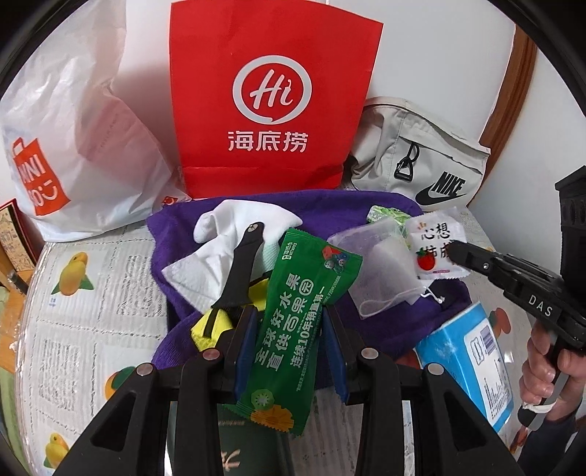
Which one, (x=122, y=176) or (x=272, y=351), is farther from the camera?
(x=122, y=176)

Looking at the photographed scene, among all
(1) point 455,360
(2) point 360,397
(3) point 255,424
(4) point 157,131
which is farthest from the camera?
(4) point 157,131

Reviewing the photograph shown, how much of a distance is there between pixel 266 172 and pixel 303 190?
0.053 m

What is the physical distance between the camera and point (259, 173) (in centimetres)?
28.0

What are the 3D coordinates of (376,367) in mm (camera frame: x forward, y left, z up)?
(68, -31, -40)

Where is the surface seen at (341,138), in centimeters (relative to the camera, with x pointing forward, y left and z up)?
(25.5, -6.6, 14.7)

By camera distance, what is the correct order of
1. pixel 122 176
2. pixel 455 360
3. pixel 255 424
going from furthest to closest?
pixel 122 176 > pixel 455 360 > pixel 255 424

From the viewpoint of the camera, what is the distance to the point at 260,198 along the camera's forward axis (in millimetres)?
261

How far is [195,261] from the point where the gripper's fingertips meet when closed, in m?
0.085

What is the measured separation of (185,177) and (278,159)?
128mm

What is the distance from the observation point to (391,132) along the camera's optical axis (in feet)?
0.889

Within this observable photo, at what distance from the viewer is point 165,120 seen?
0.246m

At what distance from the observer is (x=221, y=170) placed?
26.9 centimetres

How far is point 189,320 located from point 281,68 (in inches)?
10.09

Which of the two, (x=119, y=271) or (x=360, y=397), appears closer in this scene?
(x=360, y=397)

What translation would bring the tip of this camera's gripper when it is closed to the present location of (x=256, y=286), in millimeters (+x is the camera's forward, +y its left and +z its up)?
(39, 25, 10)

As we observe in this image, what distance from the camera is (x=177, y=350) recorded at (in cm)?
14.5

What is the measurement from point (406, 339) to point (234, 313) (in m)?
0.154

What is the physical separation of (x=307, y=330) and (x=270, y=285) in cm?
3.4

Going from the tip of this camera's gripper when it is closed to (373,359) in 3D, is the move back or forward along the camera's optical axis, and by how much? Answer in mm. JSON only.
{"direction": "back", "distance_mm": 58}

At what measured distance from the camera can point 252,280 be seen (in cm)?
17.1

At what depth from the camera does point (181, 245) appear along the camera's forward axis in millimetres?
214

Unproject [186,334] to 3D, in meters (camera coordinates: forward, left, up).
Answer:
(0.157, 0.081, -0.063)

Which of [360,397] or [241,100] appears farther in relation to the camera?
[241,100]

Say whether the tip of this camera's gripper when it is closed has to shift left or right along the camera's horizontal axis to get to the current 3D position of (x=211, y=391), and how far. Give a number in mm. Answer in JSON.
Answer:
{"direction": "left", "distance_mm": 25}

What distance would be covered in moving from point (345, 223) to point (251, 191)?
0.137 m

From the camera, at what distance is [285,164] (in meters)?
0.275
